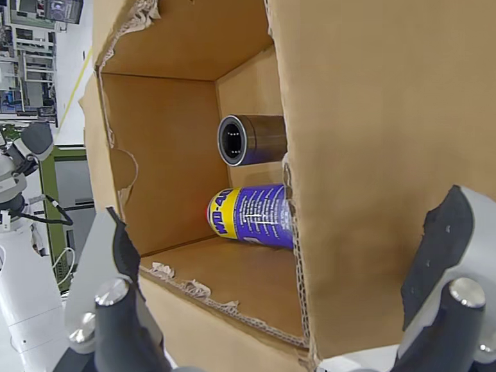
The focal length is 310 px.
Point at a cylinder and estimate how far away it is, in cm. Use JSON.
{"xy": [246, 140], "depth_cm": 28.7}
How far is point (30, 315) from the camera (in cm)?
47.3
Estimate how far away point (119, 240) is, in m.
0.100
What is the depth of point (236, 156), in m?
0.303
